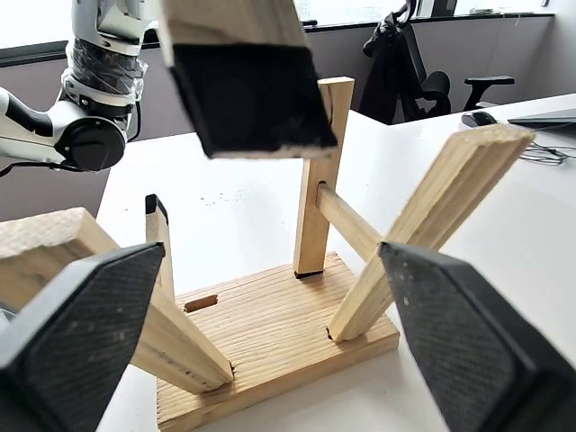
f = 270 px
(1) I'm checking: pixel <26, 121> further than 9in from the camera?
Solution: yes
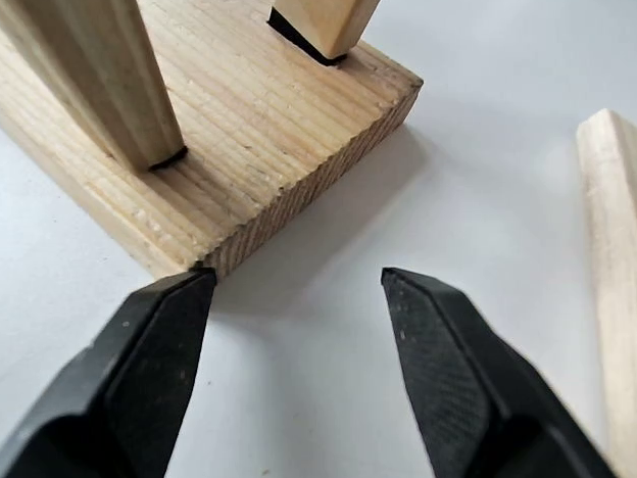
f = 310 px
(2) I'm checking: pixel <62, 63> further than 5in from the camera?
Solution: no
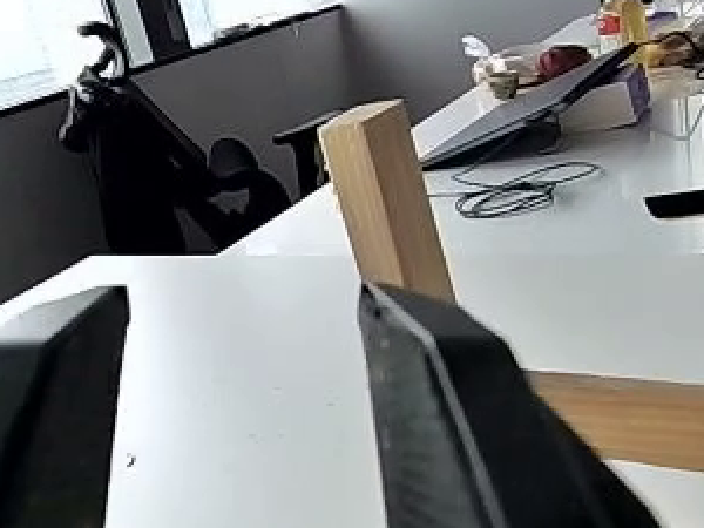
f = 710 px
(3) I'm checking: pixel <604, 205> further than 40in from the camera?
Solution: no
